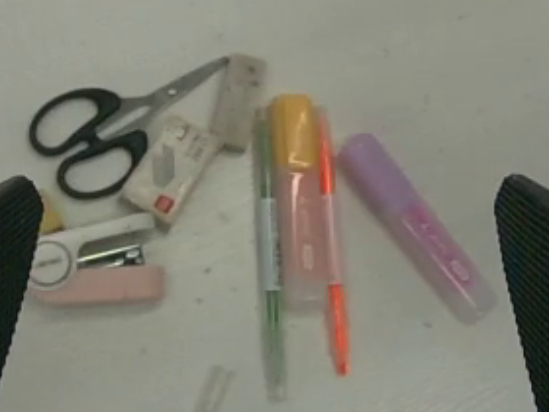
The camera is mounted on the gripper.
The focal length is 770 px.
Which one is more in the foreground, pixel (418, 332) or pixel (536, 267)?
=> pixel (536, 267)
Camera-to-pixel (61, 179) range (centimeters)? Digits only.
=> 39.0
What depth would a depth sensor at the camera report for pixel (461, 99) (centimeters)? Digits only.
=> 46.0
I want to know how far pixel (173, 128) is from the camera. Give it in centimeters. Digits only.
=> 39.9
